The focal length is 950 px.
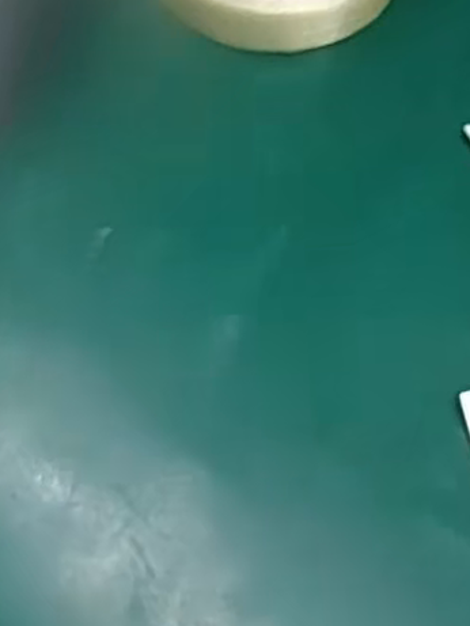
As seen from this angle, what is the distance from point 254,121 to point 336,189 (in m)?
0.04

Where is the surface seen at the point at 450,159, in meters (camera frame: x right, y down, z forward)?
(0.071, -0.051, 0.316)

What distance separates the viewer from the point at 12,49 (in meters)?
0.31

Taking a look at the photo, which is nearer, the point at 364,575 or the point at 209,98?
the point at 364,575

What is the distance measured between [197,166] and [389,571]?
0.14 metres

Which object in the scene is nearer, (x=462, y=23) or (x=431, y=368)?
(x=431, y=368)

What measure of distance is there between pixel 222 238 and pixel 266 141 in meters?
0.04

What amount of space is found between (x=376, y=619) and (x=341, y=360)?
0.236 feet

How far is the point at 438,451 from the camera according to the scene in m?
0.27

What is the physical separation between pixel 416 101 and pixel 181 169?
85 mm

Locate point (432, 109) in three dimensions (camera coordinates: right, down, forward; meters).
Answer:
(0.068, -0.070, 0.326)

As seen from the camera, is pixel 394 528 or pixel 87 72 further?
pixel 87 72

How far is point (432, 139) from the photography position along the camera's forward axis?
0.32 m

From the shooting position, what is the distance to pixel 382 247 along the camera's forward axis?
0.985ft

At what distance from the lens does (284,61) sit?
1.080 feet

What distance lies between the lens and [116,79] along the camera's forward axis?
32.2 centimetres

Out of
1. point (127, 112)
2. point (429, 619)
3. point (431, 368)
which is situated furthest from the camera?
point (127, 112)

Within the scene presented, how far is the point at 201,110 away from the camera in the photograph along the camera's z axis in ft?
1.05

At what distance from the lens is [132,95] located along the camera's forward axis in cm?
32.1

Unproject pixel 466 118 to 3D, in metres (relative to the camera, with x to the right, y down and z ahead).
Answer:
(0.079, -0.067, 0.326)

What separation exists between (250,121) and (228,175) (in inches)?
0.87

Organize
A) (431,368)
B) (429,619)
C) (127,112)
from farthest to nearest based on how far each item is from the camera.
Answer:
(127,112) > (431,368) > (429,619)

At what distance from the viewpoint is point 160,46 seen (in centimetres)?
32.7
